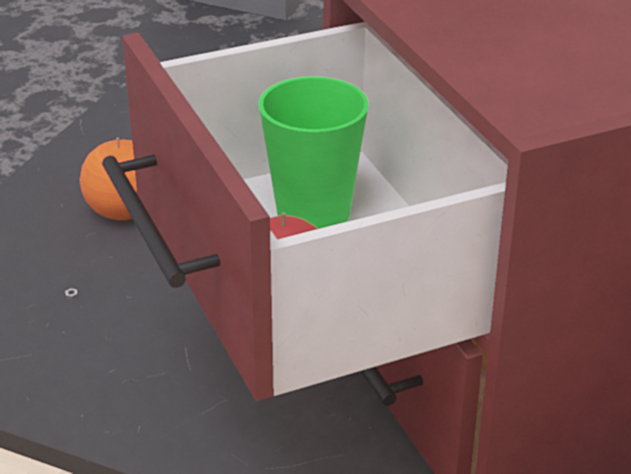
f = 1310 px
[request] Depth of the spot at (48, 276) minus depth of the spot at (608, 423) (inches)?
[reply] about 9.7 inches
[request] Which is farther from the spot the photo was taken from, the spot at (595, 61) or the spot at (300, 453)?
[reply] the spot at (300, 453)
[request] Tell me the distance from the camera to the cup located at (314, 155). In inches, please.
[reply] about 35.5 inches
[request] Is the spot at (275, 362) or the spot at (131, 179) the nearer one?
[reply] the spot at (275, 362)
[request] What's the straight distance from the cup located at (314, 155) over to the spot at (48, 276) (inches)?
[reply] about 15.1 inches
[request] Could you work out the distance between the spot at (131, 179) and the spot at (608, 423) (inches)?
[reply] about 19.9 inches
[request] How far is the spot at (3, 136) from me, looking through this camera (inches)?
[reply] about 109.9 inches
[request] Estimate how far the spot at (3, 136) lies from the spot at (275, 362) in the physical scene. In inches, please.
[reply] about 83.0 inches
